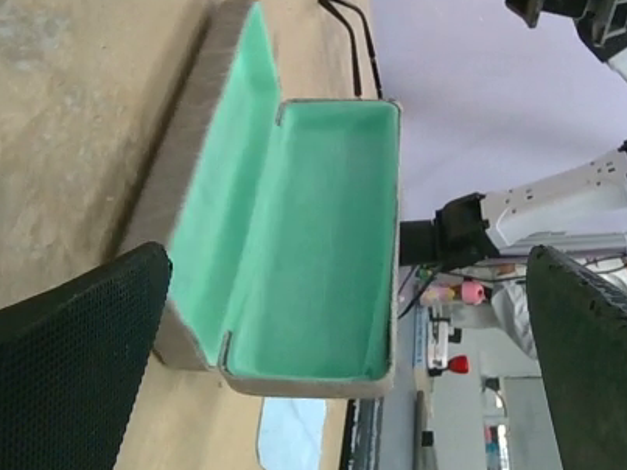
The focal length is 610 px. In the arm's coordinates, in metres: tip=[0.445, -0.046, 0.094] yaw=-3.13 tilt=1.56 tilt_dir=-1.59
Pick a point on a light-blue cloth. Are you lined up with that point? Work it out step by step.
Light-blue cloth: at (291, 427)
Spot straight below the gripper: (45, 289)
Offset right in the picture ≈ 0.240 m
Offset up in the picture ≈ 0.034 m (measured in the arm's xy plane; from this camera angle, the point appears below the landing spot)
Picture right, in the arm's axes = (cos(yaw), sin(yaw)) = (cos(-3.13), sin(-3.13)) = (-1.000, -0.012)
Picture up, in the arm's axes = (-sin(yaw), cos(yaw)) = (0.012, -1.000)
Move = offset right × picture right + offset up × picture up = 0.240 × (-1.000, -0.012) + 0.034 × (0.012, -1.000) = (-0.240, -0.037) m
New position = tip + move = (0.445, -0.046) + (-0.240, -0.037) = (0.205, -0.083) m
Length of the move = √((-0.240)² + (-0.037)²) = 0.243 m
Lined up (within 0.02 m)? 0.243 ≥ 0.02, so no
